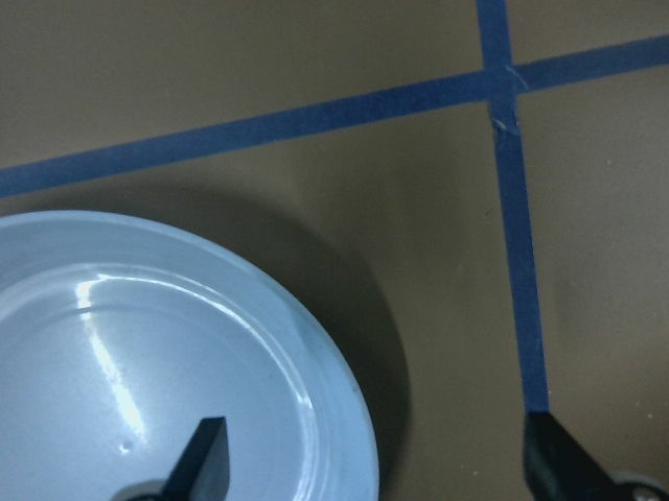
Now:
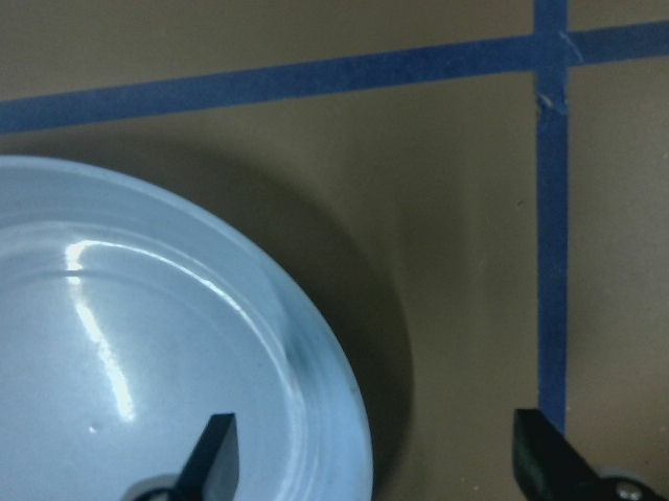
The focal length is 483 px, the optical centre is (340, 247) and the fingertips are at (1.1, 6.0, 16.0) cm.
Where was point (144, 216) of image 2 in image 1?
[161, 253]
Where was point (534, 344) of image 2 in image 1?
[513, 337]
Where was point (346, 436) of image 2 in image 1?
[352, 434]
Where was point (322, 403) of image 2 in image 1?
[329, 406]
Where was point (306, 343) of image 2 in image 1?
[310, 353]
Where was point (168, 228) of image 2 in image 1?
[183, 261]
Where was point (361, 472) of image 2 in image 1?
[368, 465]
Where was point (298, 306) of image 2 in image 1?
[301, 320]
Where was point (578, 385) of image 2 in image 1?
[557, 371]
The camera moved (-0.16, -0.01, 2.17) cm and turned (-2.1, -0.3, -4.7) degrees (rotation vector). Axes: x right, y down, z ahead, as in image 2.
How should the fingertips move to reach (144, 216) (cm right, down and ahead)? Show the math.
Match in image 1: (161, 253)
Lens distortion: small
Corrected for the turn = (161, 253) rotated by (2.1, 0.3, 4.7) degrees = (165, 221)
Parallax in x = 165 − 144 = 21 px
Pixels from centre = 165 − 340 = -175 px
Depth = (focal length × move right − pixels from centre × move ahead) / parallax = (483 × (-0.16) − (-175) × 2.17) / 21 = (-77.28 − (-379.75)) / 21 = 302.47 / 21 = 14.4 cm
Right of the camera = (x − centre x) × depth / focal length = (144 − 340) × 14.4 / 483 = -5.8 cm
Down from the camera = (y − centre y) × depth / focal length = (216 − 247) × 14.4 / 483 = -0.9 cm
From the fingertips = (right, down, depth) − fingertips = (-5.8, -0.9, 14.4) − (1.1, 6.0, 16.0) = (-6.9, -6.9, -1.6) cm
Between the fingers? no
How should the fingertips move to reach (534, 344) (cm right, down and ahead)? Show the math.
Match in image 1: (513, 337)
Lens distortion: small
Corrected for the turn = (513, 337) rotated by (2.1, 0.3, 4.7) degrees = (507, 333)
Parallax in x = 507 − 534 = -27 px
Pixels from centre = 507 − 340 = 167 px
Depth = (focal length × move right − pixels from centre × move ahead) / parallax = (483 × (-0.16) − 167 × 2.17) / (-27) = (-77.28 − 362.39) / (-27) = -439.67 / (-27) = 16.3 cm
Right of the camera = (x − centre x) × depth / focal length = (534 − 340) × 16.3 / 483 = 6.5 cm
Down from the camera = (y − centre y) × depth / focal length = (344 − 247) × 16.3 / 483 = 3.3 cm
From the fingertips = (right, down, depth) − fingertips = (6.5, 3.3, 16.3) − (1.1, 6.0, 16.0) = (5.4, -2.7, 0.3) cm
Between the fingers? no
